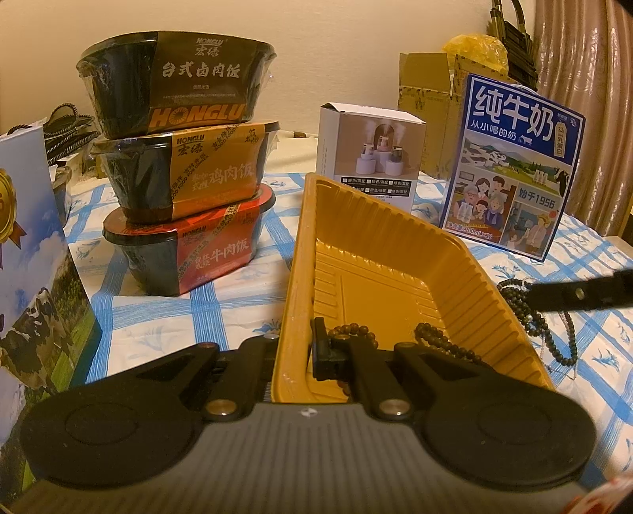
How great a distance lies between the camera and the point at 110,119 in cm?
18.9

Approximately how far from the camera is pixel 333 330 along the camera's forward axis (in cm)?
21.4

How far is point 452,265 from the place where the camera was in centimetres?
31.6

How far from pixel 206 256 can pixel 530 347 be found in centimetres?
31.4

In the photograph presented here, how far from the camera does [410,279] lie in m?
0.338

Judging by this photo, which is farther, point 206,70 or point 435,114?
point 435,114

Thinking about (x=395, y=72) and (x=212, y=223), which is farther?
(x=395, y=72)

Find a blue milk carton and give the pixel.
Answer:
[514, 169]

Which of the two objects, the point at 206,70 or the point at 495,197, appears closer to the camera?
the point at 206,70

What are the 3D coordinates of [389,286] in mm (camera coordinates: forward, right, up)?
(305, 87, -38)

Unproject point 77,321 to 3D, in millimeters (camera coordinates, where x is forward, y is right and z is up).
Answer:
(186, -193, -59)

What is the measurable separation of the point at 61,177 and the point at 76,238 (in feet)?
0.504

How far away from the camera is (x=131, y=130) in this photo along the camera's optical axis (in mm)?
197

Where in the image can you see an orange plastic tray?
(300, 237)

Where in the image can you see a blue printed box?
(31, 257)

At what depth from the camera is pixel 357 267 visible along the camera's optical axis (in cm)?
31.2

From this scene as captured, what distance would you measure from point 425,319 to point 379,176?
211 millimetres

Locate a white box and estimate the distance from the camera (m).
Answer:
[372, 154], 0.381 m

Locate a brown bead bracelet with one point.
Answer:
(356, 332)

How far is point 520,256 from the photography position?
0.422m

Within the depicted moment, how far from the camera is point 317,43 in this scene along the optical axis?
961mm

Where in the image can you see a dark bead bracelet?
(439,339)

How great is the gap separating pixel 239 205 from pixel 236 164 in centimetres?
4.6
